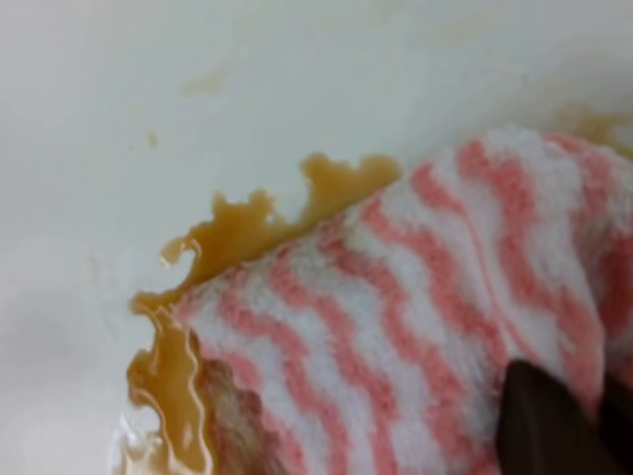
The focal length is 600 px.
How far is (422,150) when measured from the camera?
0.124m

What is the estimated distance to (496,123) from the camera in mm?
120
